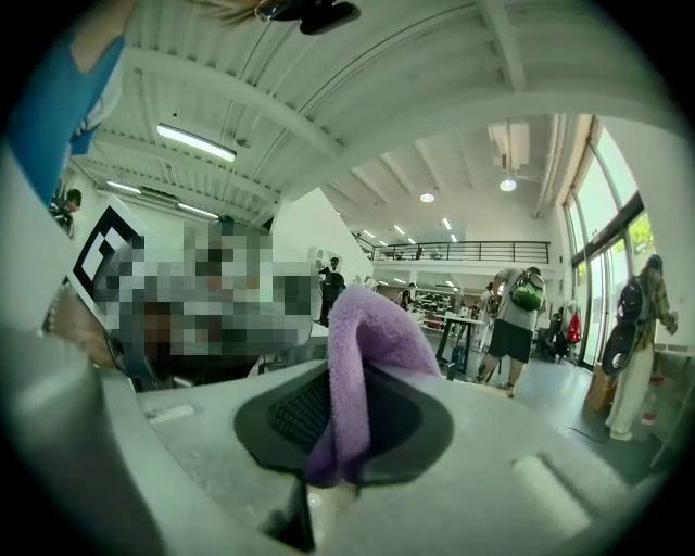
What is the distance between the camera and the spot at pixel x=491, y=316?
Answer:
About 3.03 m from the camera.
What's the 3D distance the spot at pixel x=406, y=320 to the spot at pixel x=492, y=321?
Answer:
My estimate is 4.45 m.
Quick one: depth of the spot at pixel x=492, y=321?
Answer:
Approximately 3.00 m.
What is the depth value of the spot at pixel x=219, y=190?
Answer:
Roughly 3.02 m.
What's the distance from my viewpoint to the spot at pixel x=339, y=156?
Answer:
1.78 m or so.
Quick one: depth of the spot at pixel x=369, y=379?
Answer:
Approximately 0.08 m.
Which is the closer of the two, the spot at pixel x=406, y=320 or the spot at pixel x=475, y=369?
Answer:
Closer: the spot at pixel x=406, y=320
